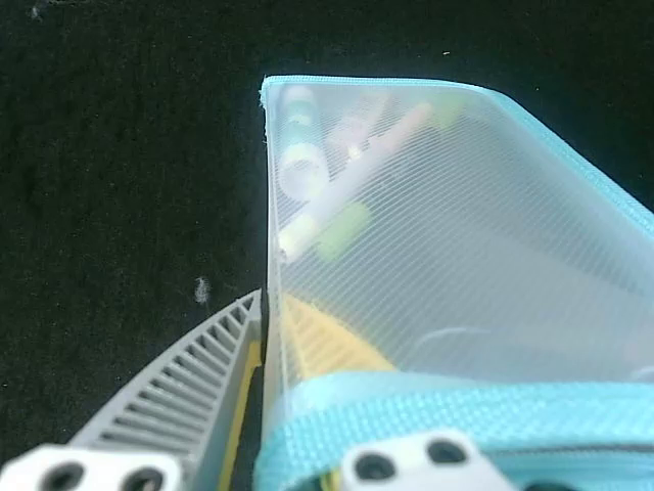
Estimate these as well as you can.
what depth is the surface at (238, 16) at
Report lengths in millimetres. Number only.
258

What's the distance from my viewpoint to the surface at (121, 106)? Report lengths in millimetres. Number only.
248

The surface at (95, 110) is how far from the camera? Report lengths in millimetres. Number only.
247

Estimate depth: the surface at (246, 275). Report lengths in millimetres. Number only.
238

